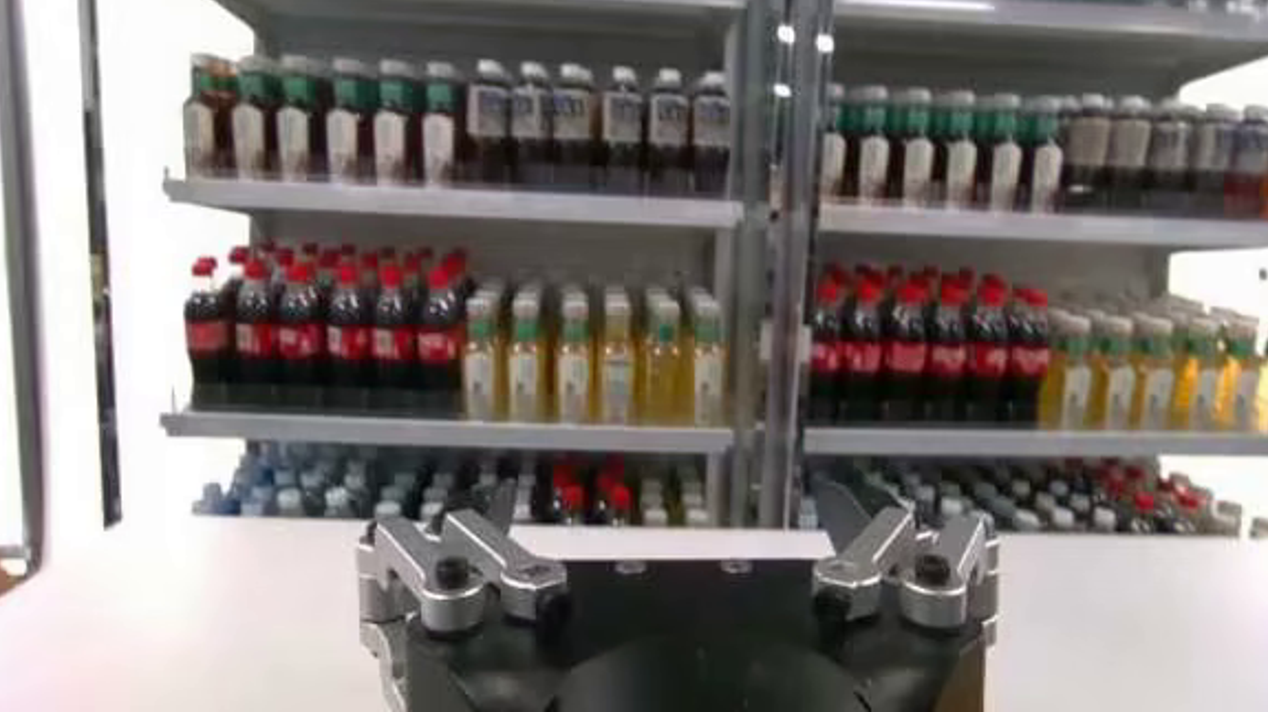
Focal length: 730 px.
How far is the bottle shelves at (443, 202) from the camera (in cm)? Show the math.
Physical size ≈ 88.1 cm
Endpoints: (163, 190), (738, 215)
Apparent size = √((738 - 163)² + (215 - 190)²) = 576 px
Depth = focal length × physical size / apparent size = 730 × 88.1 / 576 = 111.7 cm
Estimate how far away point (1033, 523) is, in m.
1.204
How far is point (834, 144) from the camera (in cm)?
115.4
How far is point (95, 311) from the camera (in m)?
0.996
